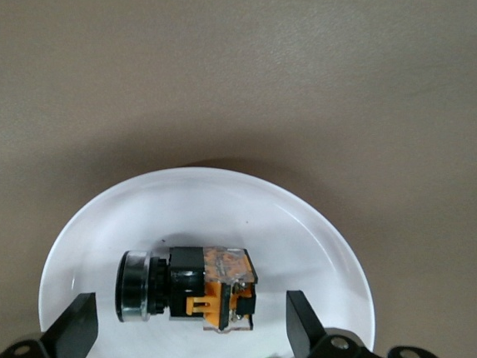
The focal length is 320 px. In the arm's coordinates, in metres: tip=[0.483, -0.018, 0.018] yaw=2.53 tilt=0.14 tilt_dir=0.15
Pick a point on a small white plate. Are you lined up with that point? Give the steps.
Small white plate: pixel (159, 210)
Going straight down, the gripper lands at: (191, 297)
Gap right in the picture ≈ -0.020 m
Gap up in the picture ≈ 0.040 m
Picture right, in the arm's axes = (cos(yaw), sin(yaw)) = (cos(2.53), sin(2.53)) = (-0.819, 0.574)
Picture up, in the arm's axes = (-sin(yaw), cos(yaw)) = (-0.574, -0.819)
Move = gap right · picture right + gap up · picture up = -0.020 · (-0.819, 0.574) + 0.040 · (-0.574, -0.819) = (-0.007, -0.044) m
Goal = tip + move = (0.483, -0.018) + (-0.007, -0.044) = (0.476, -0.062) m
Distance to move = √((-0.007)² + (-0.044)²) = 0.045 m
Lined up (within 0.02 m)? 0.045 ≥ 0.02, so no
